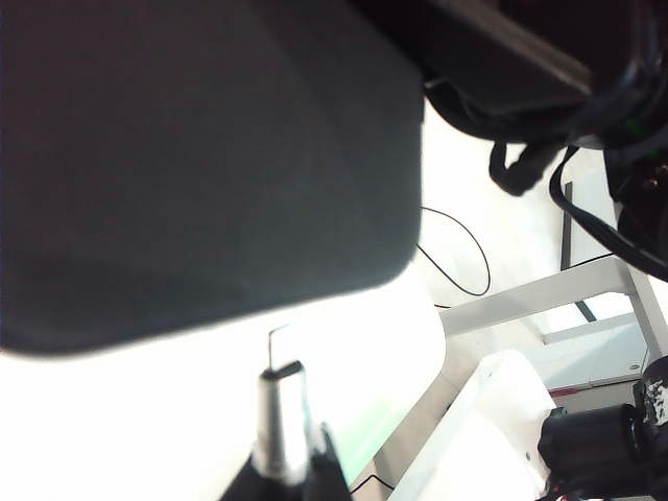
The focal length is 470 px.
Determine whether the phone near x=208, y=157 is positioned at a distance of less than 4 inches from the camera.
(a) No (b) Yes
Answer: b
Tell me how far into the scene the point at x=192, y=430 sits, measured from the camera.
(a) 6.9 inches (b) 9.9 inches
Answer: b
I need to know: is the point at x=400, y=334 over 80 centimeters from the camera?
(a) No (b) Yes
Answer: a
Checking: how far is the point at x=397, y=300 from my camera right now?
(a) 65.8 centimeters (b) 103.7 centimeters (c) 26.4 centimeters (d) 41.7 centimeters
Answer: d
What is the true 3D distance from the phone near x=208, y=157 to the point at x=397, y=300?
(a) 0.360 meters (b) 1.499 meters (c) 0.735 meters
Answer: a
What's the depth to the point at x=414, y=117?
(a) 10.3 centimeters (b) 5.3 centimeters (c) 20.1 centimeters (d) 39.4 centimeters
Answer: a
